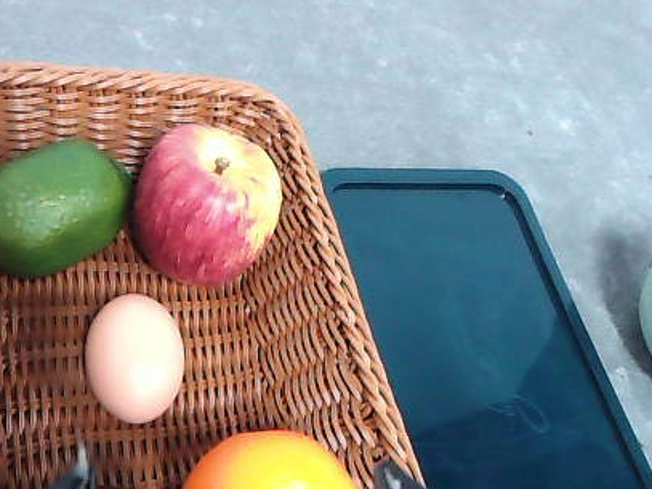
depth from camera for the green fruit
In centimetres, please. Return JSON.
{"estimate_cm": 31.9}
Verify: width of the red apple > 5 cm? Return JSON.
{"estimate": true}
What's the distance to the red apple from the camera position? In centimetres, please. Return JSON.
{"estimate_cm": 32.7}
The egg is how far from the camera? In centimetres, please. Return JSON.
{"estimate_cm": 31.3}
